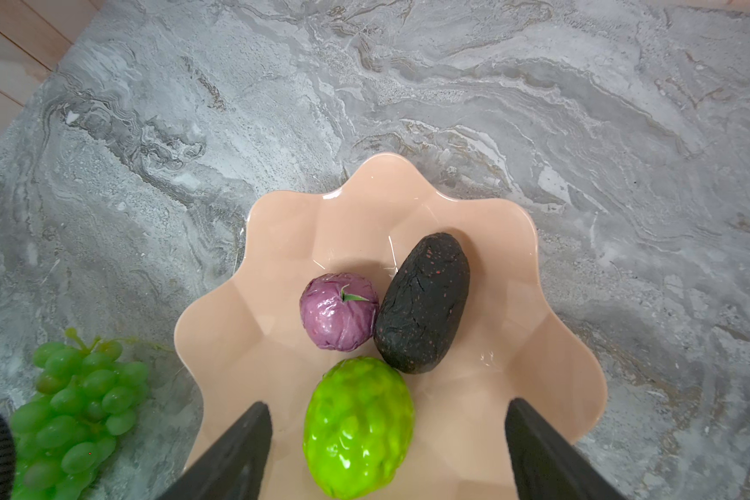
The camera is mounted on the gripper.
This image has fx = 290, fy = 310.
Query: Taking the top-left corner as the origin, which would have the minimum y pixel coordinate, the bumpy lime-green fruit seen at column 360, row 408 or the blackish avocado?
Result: The blackish avocado
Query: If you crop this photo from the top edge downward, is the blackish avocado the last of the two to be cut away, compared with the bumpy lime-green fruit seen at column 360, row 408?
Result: No
